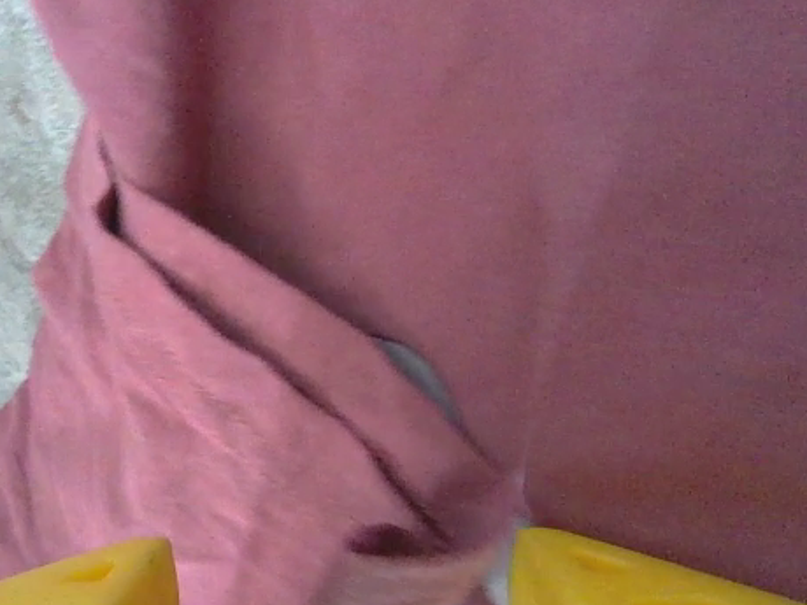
**How far does the maroon cloth @ column 557, row 139 sit to either side of the jaws in m? Round it.**
0.03 right

**Would the gripper still be short of the maroon cloth @ column 557, row 139 after advancing 0.011 m in the direction it points?**
Yes.

